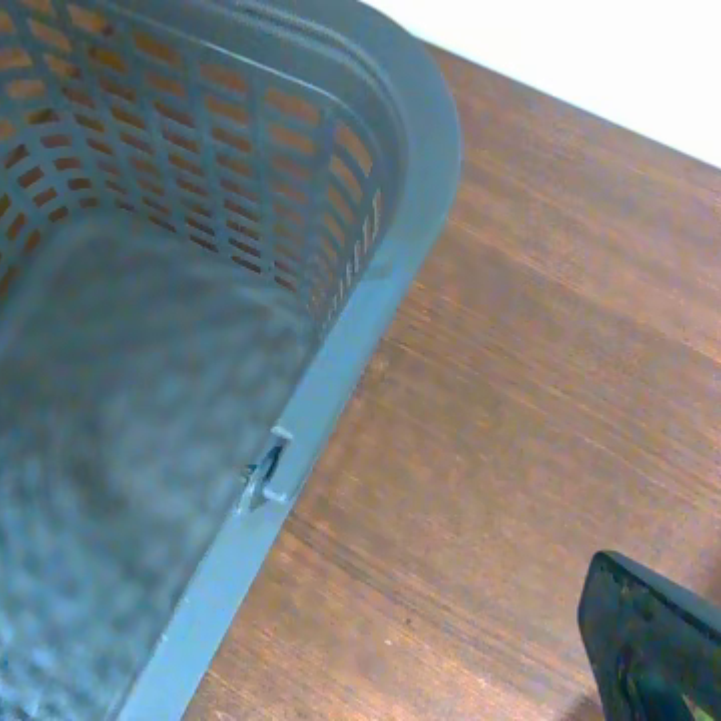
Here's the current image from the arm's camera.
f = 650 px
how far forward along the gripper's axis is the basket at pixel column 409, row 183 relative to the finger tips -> 13.5 cm.
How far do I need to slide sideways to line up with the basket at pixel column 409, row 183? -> Right by 4.5 cm.
